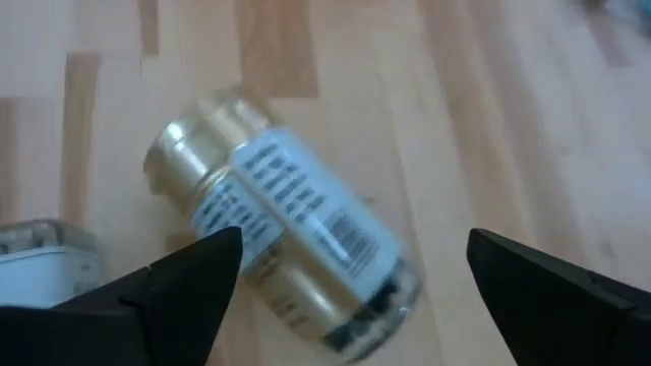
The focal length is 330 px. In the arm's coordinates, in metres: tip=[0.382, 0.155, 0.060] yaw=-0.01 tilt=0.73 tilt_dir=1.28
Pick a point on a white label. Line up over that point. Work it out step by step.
White label: pixel (277, 233)
Spot straight below the gripper: (347, 246)
Offset right in the picture: about -0.025 m
Offset up in the picture: about 0.005 m
Picture right, in the arm's axes = (cos(yaw), sin(yaw)) = (cos(-0.01), sin(-0.01)) = (1.000, -0.010)
Picture up, in the arm's axes = (-sin(yaw), cos(yaw)) = (0.010, 1.000)
Move = offset right * picture right + offset up * picture up = -0.025 * (1.000, -0.010) + 0.005 * (0.010, 1.000) = (-0.025, 0.005) m
Target = tip + move = (0.382, 0.155) + (-0.025, 0.005) = (0.357, 0.160) m
Distance to move = sqrt((-0.025)^2 + 0.005^2) = 0.025 m
Lined up to begin with (within 0.02 m)? 0.025 >= 0.02, so no
